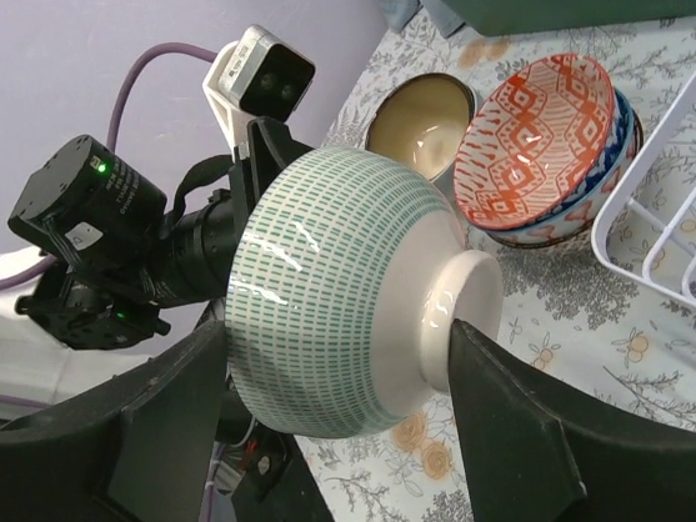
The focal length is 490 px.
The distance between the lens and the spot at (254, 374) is 5.5 inches.
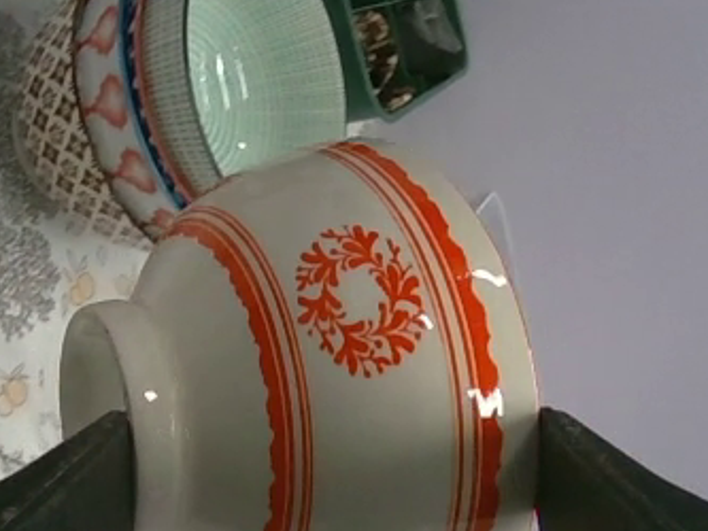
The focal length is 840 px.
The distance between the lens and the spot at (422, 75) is 22.9 inches.
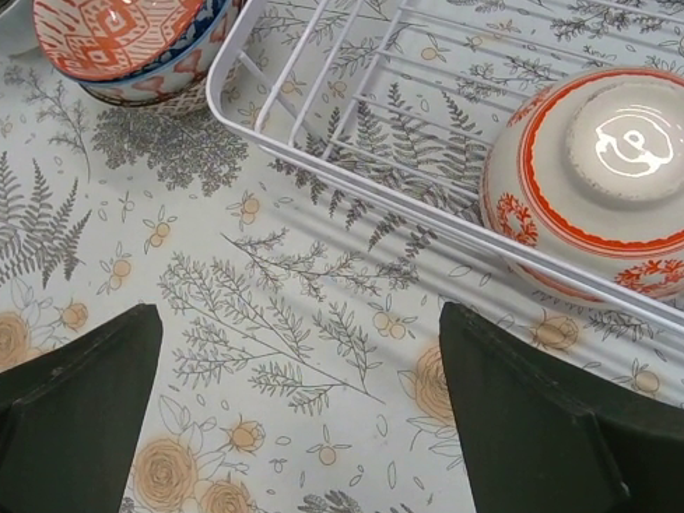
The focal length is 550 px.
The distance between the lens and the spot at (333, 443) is 11.5 inches.
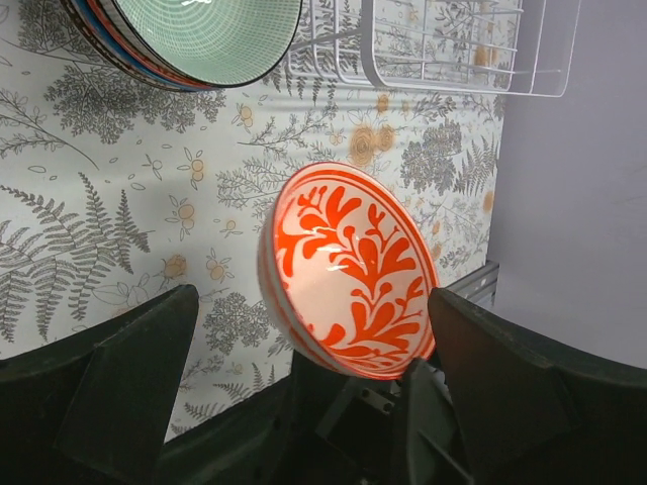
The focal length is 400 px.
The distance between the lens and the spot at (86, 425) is 3.1 inches.
